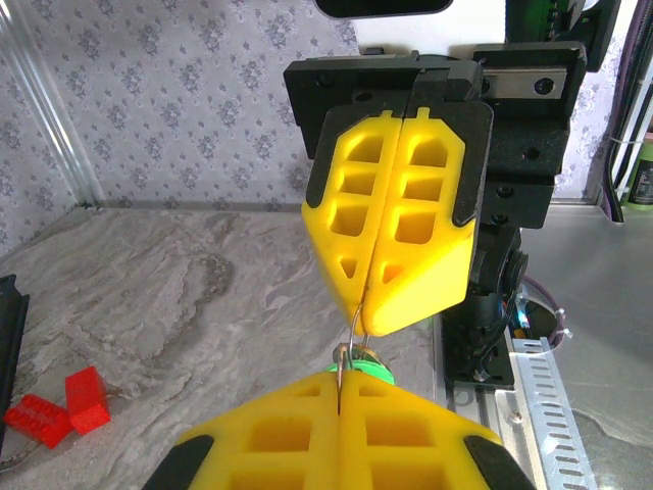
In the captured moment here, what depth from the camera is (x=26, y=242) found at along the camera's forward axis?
29.65 inches

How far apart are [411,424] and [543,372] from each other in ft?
1.398

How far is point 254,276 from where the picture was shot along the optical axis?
1.949ft

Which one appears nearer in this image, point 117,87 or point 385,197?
point 385,197

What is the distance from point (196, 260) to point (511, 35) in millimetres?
541

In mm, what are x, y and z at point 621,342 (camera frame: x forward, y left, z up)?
(448, -329, -109)

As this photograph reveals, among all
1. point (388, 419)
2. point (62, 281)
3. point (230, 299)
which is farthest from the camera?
point (62, 281)

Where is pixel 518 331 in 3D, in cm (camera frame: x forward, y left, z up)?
(47.8, -22.5, -10.3)

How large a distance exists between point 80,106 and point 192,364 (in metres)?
0.613

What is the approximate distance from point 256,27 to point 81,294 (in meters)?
0.497

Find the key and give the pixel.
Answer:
(364, 363)

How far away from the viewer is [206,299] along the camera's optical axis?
55.8 centimetres

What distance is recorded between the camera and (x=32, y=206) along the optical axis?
2.508 ft

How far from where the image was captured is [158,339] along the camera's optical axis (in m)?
0.503

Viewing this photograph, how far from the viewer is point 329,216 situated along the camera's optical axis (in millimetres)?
118

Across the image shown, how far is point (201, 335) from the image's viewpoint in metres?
0.503

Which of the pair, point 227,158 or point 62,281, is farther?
point 227,158

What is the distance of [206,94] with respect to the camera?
72.2 cm
